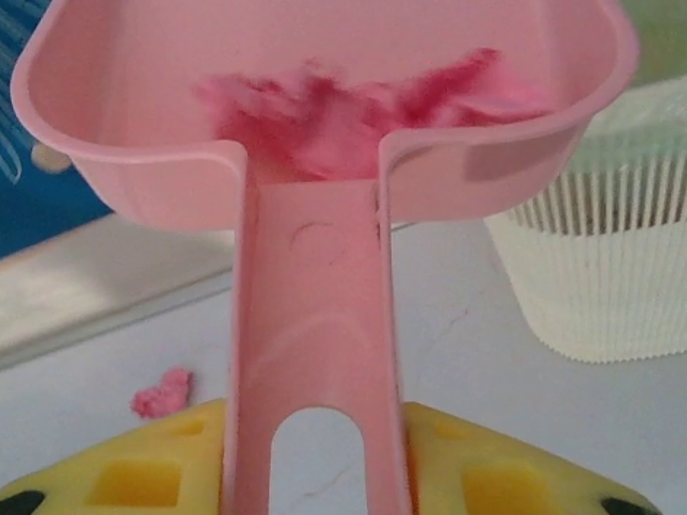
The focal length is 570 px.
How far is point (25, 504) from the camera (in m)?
0.063
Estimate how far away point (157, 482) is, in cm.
7.4
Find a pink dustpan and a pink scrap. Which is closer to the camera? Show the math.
Pink dustpan: at (156, 12), depth ≈ 17.3 cm
Pink scrap: at (162, 400), depth ≈ 55.2 cm
Comparison: 17.3 < 55.2
Closer: pink dustpan
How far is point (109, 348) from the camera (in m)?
0.645
